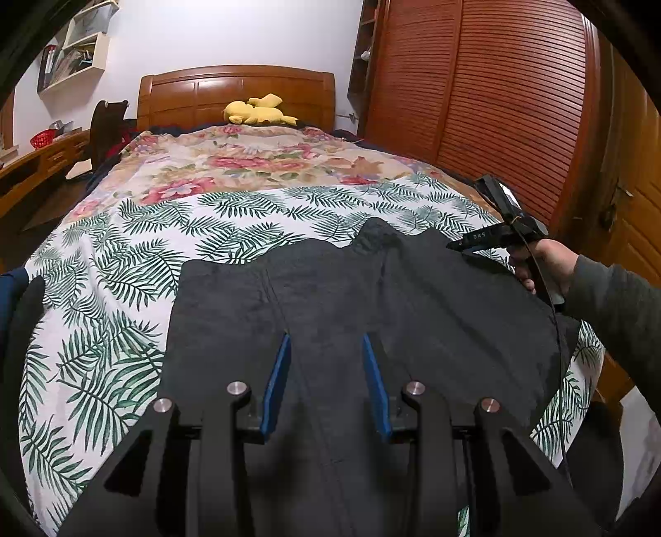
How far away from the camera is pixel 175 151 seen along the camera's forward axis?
960 millimetres

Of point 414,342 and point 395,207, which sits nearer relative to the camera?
point 414,342

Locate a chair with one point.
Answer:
(105, 128)

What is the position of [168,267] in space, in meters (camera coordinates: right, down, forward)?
(-0.231, -0.011, 0.316)

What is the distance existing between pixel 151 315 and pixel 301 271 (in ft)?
0.623

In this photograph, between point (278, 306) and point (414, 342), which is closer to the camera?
point (414, 342)

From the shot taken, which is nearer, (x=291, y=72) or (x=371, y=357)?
(x=371, y=357)

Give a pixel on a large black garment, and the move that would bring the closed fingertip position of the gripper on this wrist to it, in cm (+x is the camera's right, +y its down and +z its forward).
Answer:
[372,306], offset (4.5, -0.3, 12.4)

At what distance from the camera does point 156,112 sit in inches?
44.92

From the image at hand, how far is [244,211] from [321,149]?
2.684 ft

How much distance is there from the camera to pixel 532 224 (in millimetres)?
265

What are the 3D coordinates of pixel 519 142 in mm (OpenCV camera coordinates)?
(737, -512, 668)

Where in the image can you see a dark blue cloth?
(10, 289)

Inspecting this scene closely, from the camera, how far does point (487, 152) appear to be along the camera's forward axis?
0.820 m

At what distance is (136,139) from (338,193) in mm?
1255

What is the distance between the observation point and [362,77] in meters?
1.541

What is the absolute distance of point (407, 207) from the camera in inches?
23.84

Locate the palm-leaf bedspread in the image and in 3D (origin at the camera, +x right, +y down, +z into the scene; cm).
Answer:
(124,256), at (-32.9, -3.0, 31.2)

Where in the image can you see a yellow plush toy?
(256,114)

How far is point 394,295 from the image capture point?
273 millimetres

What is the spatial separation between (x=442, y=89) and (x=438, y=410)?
1.387m

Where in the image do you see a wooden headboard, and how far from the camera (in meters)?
(236, 95), 1.333 meters

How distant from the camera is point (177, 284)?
0.956 ft
